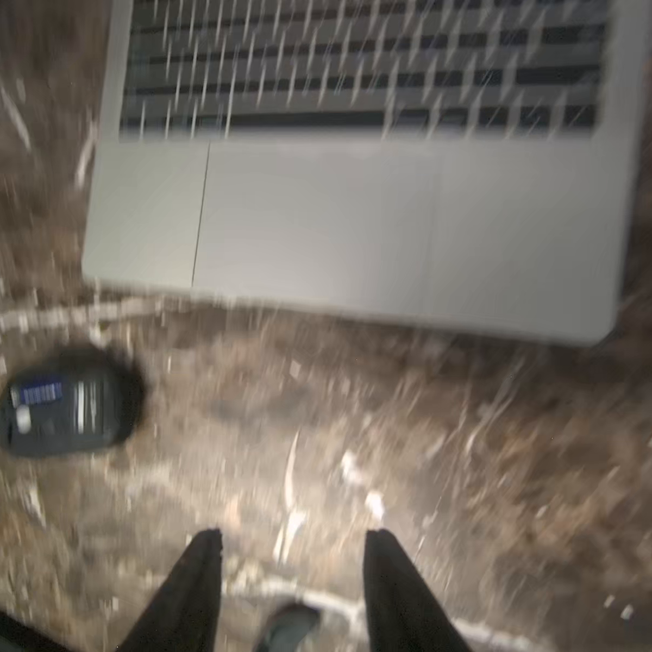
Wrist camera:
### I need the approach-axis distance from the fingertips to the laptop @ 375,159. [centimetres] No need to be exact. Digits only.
17

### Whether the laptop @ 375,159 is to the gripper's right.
yes

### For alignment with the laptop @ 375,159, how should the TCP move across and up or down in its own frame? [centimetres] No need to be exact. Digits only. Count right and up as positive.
5, 8

